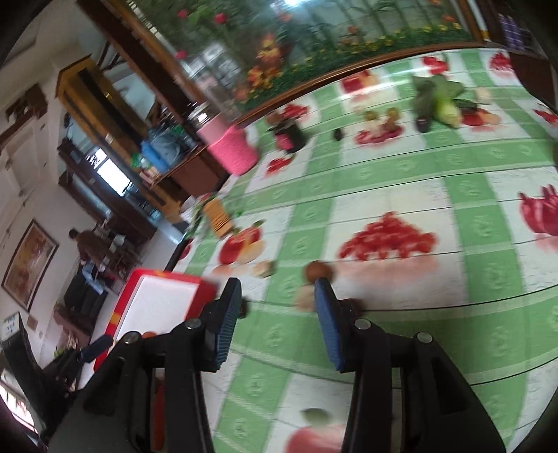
Estimate the camera's range to the surface at (383, 289). Roughly is fine. Tell me briefly.
Roughly 0.15m from the viewpoint.

Depth of the surface at (286, 77) from the viewer? Roughly is fine. Tell me briefly.
1.01m, roughly.

Please compute the straight-line distance between the surface at (356, 348) and the surface at (383, 289). Roughly is fine. Tell me briefly.
I'd say 0.10m.

How far from the camera would you say the surface at (242, 144) is? Roughly is fine. Tell me briefly.
Somewhere near 0.44m.

If I'm looking through this camera, how far away is the surface at (356, 348)? Roughly is fine. Tell me briefly.
That's 0.07m.

distance the surface at (407, 274) and the surface at (242, 144)
Roughly is fine. Tell me briefly.
I'd say 0.41m.

